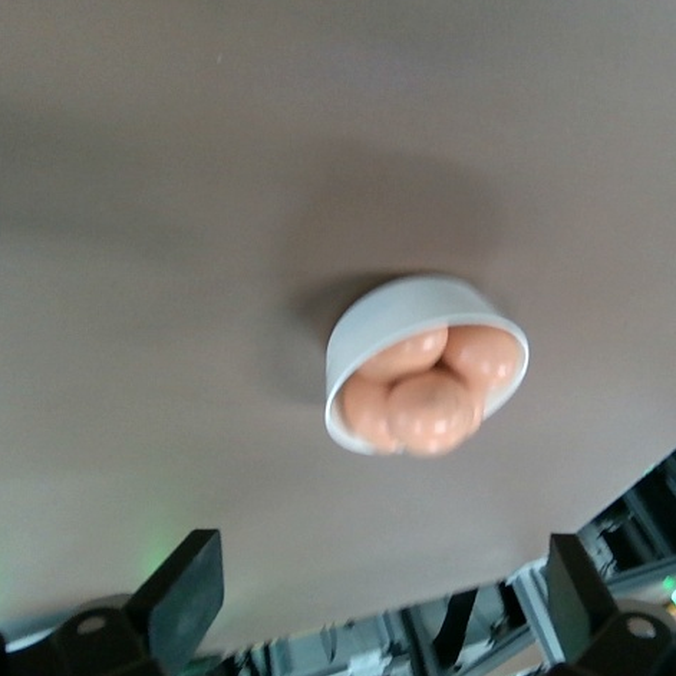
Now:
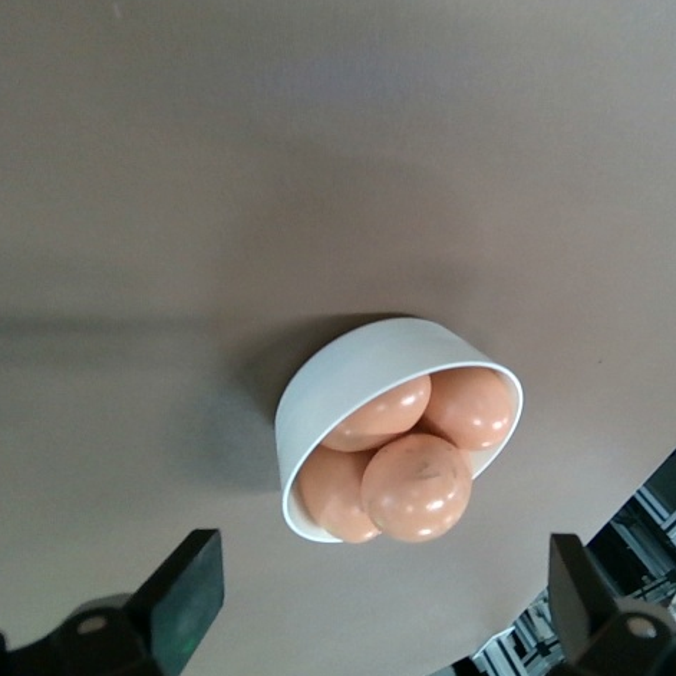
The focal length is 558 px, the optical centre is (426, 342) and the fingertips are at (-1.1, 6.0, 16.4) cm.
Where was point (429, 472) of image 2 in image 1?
[436, 403]
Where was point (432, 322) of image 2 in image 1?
[461, 283]
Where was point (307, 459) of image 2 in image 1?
[348, 384]
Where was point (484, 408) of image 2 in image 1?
[493, 358]
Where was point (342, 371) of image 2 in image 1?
[377, 316]
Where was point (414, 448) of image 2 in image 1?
[428, 383]
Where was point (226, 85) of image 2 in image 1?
[294, 101]
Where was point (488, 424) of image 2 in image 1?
[495, 371]
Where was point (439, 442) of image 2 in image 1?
[451, 381]
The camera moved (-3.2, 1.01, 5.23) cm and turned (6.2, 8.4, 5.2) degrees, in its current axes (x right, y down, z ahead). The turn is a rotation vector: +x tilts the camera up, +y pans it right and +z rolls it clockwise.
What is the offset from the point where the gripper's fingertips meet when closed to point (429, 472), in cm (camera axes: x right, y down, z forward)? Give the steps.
In image 1: (436, 403)
Lens distortion: small
With the camera's turn undone = (436, 403) rotated by (-6.2, -8.4, -5.2) degrees = (362, 468)
Parallax in x = 362 − 429 = -67 px
Pixels from centre = 362 − 426 = -64 px
Depth = (focal length × move right − pixels from centre × move ahead) ÷ parallax = (558 × (-3.2) − (-64) × 5.23) ÷ (-67) = (-1785.6 − (-334.72)) ÷ (-67) = -1450.88 ÷ (-67) = 21.7 cm
Right of the camera = (x − centre x) × depth ÷ focal length = (429 − 426) × 21.7 ÷ 558 = 0.1 cm
Down from the camera = (y − centre y) × depth ÷ focal length = (472 − 342) × 21.7 ÷ 558 = 5.1 cm
From the fingertips = (right, down, depth) − fingertips = (0.1, 5.1, 21.7) − (-1.1, 6.0, 16.4) = (1.2, -0.9, 5.3) cm
If I closed now, would that point be between the fingertips? no
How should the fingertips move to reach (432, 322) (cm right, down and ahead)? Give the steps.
In image 1: (461, 283)
Lens distortion: small
With the camera's turn undone = (461, 283) rotated by (-6.2, -8.4, -5.2) degrees = (376, 344)
Parallax in x = 376 − 432 = -56 px
Pixels from centre = 376 − 426 = -50 px
Depth = (focal length × move right − pixels from centre × move ahead) ÷ parallax = (558 × (-3.2) − (-50) × 5.23) ÷ (-56) = (-1785.6 − (-261.5)) ÷ (-56) = -1524.1 ÷ (-56) = 27.2 cm
Right of the camera = (x − centre x) × depth ÷ focal length = (432 − 426) × 27.2 ÷ 558 = 0.3 cm
Down from the camera = (y − centre y) × depth ÷ focal length = (322 − 342) × 27.2 ÷ 558 = -1.0 cm
From the fingertips = (right, down, depth) − fingertips = (0.3, -1.0, 27.2) − (-1.1, 6.0, 16.4) = (1.4, -7.0, 10.8) cm
If I closed now, would that point be between the fingertips? no
